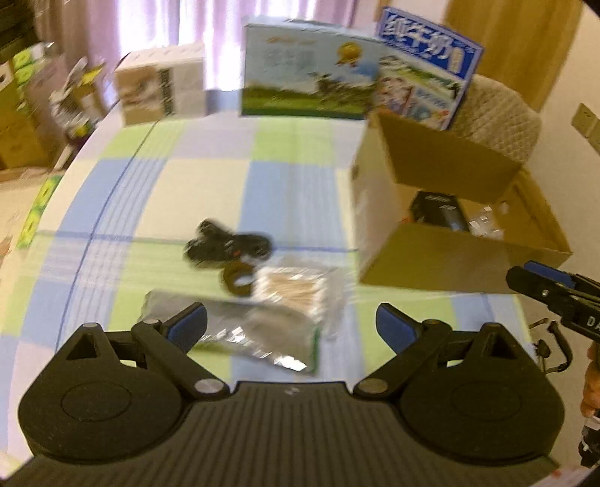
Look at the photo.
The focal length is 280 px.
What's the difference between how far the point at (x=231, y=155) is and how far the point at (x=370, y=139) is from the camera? 9.9 cm
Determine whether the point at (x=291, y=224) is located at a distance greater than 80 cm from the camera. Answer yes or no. no
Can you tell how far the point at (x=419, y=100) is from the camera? 53.3 cm
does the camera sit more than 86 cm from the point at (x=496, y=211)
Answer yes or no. no
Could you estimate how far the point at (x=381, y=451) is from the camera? 4.0 cm
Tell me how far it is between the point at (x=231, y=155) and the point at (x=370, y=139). 23.5 cm
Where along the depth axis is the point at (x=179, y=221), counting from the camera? 36.7 cm
